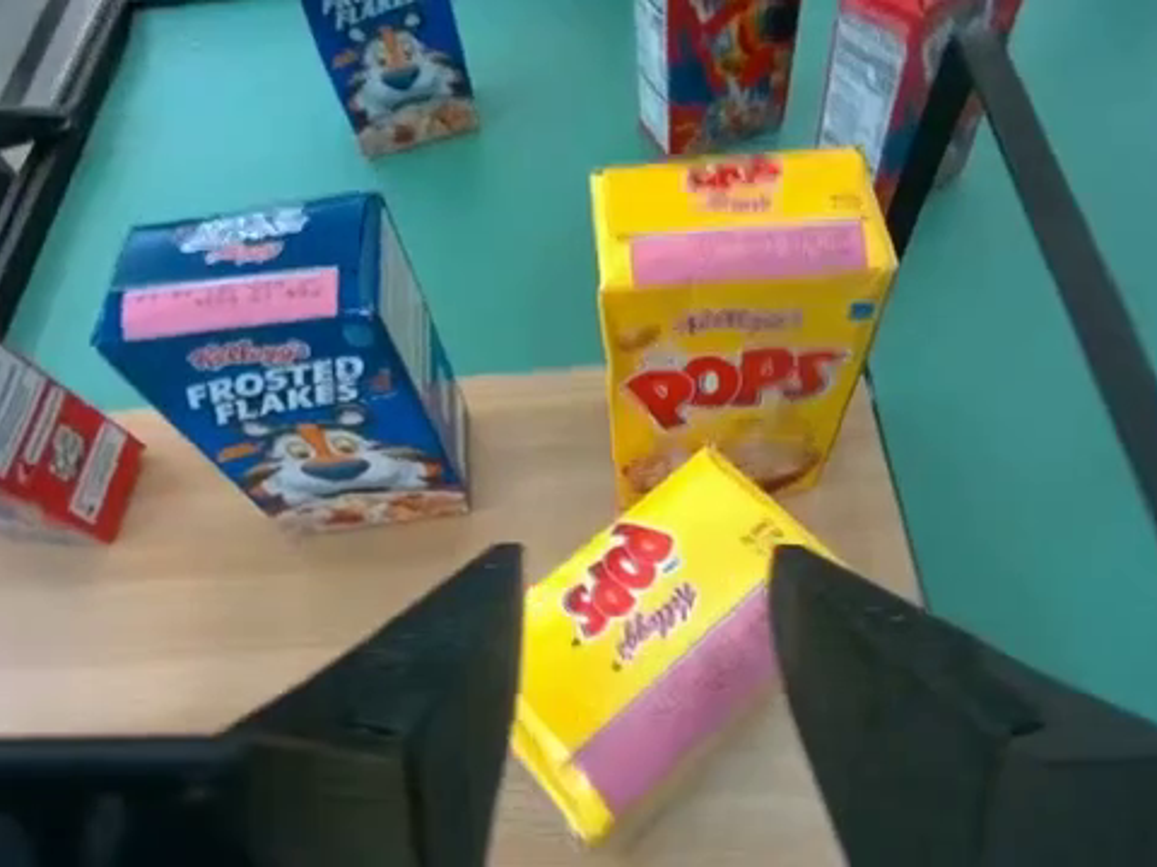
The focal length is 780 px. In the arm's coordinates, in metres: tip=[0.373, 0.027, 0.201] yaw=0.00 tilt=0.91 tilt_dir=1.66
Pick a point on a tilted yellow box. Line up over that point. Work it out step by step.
Tilted yellow box: pixel (671, 639)
Going straight down, the gripper lands at: (657, 648)
Gap right in the picture ≈ 0.002 m
Gap up in the picture ≈ 0.001 m
Picture right, in the arm's axes = (cos(yaw), sin(yaw)) = (cos(0.00), sin(0.00)) = (1.000, 0.000)
Picture up, in the arm's axes = (-sin(yaw), cos(yaw)) = (0.000, 1.000)
Move = gap right × picture right + gap up × picture up = 0.002 × (1.000, 0.000) + 0.001 × (0.000, 1.000) = (0.002, 0.001) m
Goal = tip + move = (0.373, 0.027) + (0.002, 0.001) = (0.375, 0.028) m
Length of the move = √(0.002² + 0.001²) = 0.002 m
Lined up already (within 0.02 m)? 0.002 < 0.02, so yes
